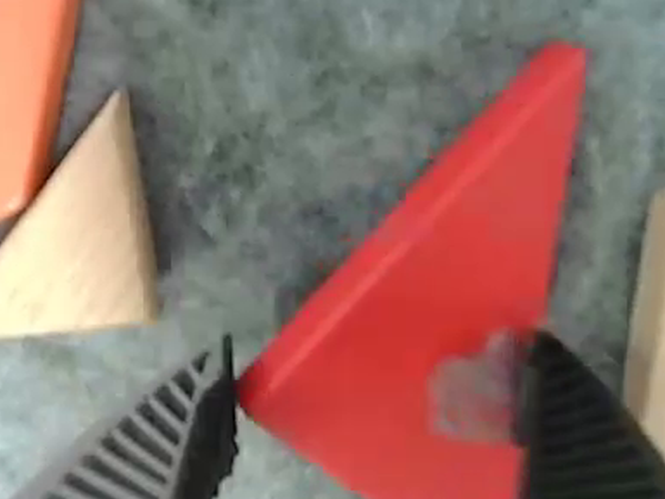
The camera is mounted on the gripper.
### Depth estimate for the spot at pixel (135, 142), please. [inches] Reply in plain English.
Measured from the camera, the spot at pixel (135, 142) is 4.5 inches away.

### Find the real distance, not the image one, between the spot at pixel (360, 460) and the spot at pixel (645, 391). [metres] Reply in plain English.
In the real scene, the spot at pixel (360, 460) and the spot at pixel (645, 391) are separated by 0.048 metres, point to point.

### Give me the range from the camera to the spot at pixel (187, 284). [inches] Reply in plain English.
From where the picture was taken, the spot at pixel (187, 284) is about 4.9 inches away.

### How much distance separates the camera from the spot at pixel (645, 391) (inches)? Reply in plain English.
The distance between the lens and the spot at pixel (645, 391) is 5.0 inches.

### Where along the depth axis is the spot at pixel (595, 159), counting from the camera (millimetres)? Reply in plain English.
The depth of the spot at pixel (595, 159) is 120 millimetres.

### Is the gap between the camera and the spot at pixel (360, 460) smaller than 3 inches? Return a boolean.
False

